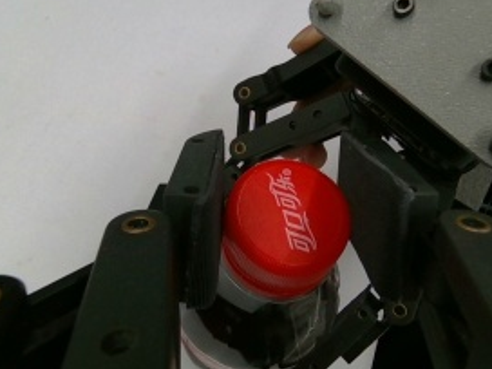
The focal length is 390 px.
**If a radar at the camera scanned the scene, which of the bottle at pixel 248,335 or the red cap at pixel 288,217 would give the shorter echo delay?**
the red cap

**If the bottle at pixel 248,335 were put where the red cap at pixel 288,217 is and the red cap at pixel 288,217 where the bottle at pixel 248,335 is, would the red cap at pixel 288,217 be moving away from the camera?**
yes

